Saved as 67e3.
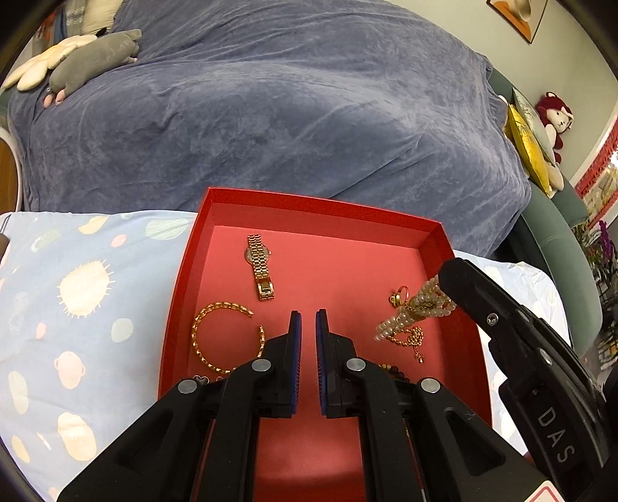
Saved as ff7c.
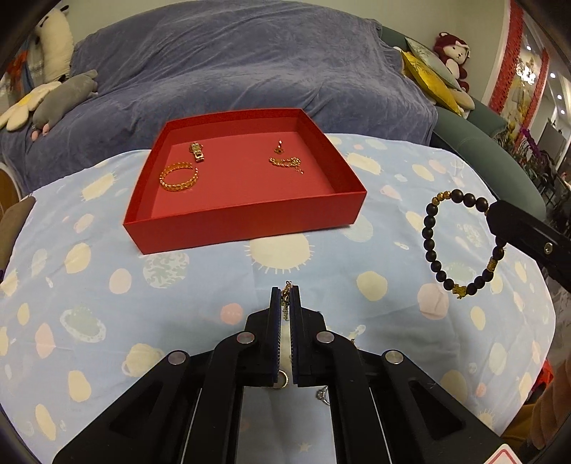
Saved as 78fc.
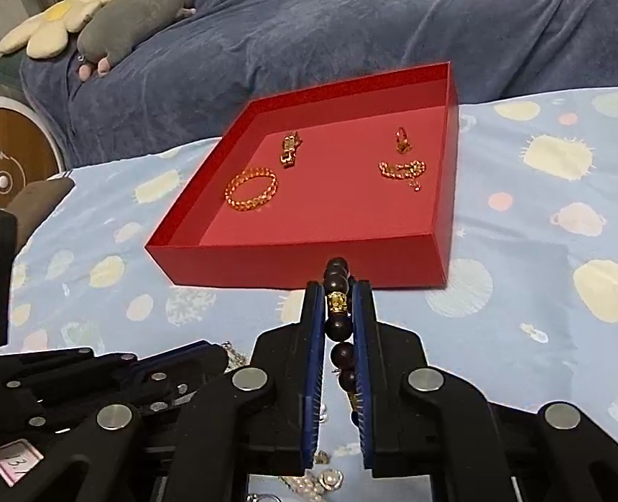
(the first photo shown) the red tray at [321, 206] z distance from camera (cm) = 21.4
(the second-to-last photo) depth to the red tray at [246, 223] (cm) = 20.3
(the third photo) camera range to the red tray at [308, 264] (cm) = 30.2
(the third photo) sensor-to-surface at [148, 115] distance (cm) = 108.5
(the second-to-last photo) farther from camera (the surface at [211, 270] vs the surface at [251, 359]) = surface at [211, 270]
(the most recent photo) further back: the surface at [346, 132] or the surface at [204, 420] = surface at [346, 132]
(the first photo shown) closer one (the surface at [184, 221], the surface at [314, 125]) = surface at [184, 221]
